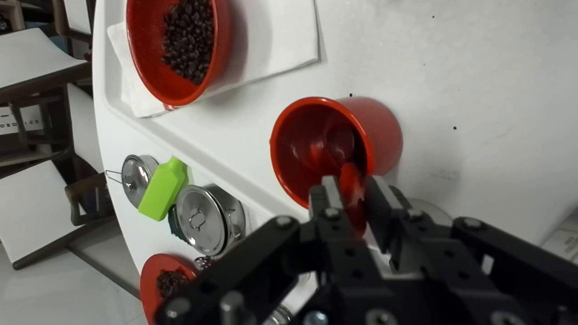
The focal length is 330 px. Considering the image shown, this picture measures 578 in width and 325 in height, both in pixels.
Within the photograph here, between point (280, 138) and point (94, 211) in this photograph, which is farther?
point (94, 211)

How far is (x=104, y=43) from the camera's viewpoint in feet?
1.663

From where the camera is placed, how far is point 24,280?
1253 mm

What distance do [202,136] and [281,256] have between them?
0.365m

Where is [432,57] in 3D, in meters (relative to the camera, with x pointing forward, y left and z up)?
(0.256, -0.111, 0.082)

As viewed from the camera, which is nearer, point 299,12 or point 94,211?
point 299,12

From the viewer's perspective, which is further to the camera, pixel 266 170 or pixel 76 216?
pixel 76 216

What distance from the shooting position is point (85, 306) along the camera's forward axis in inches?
47.30

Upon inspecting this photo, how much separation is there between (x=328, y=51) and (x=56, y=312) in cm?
137.7

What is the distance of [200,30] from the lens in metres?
0.383

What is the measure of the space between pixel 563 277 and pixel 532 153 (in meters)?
0.171

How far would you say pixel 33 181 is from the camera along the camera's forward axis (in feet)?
4.698

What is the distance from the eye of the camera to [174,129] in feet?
1.589

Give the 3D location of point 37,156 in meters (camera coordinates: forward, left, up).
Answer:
(1.498, 1.136, 0.027)

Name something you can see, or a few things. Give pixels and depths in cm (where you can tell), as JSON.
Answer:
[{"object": "red bowl", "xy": [221, 49], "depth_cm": 32.7}, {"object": "red mug", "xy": [383, 130], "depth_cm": 25.0}, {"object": "spoon", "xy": [351, 182]}]

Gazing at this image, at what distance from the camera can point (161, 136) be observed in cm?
47.9

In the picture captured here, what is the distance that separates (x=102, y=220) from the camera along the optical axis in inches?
52.84

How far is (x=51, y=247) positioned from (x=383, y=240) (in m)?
1.550
